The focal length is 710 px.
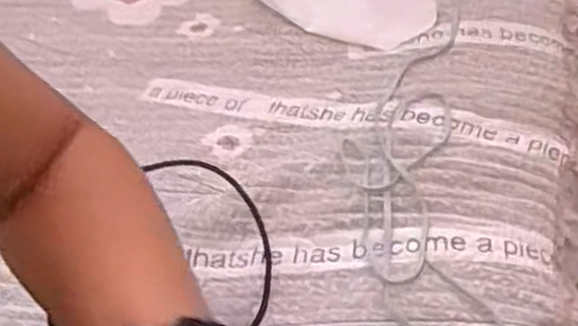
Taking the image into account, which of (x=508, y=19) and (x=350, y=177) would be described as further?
(x=508, y=19)

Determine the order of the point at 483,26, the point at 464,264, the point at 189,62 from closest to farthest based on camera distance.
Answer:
the point at 464,264, the point at 483,26, the point at 189,62

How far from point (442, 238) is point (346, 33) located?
264mm

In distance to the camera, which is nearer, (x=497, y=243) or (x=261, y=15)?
(x=497, y=243)

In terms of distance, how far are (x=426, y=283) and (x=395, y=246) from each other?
0.043 meters

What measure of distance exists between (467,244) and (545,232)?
0.081 metres

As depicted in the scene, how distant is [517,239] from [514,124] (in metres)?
0.122

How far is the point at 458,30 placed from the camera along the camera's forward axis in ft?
2.298

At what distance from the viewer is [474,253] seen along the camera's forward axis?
1.859 feet

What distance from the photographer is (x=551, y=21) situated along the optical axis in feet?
2.383

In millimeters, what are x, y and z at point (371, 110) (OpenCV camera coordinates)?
(78, -50, 667)

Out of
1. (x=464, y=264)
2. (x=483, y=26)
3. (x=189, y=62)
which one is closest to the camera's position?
(x=464, y=264)

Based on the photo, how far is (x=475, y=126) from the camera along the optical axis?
0.634 m

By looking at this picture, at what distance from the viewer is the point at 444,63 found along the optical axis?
67.7cm

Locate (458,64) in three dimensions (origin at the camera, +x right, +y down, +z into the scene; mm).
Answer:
(165, -96, 676)

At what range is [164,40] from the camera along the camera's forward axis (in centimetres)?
81.3

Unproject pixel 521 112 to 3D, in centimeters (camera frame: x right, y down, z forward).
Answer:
(22.1, -4.8, 65.1)

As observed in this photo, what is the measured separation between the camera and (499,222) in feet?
1.913

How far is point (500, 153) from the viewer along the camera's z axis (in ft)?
2.031

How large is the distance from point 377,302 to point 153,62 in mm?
388

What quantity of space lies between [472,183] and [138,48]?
40.8 cm

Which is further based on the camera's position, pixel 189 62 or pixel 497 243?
pixel 189 62

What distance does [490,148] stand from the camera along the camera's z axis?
0.621 m
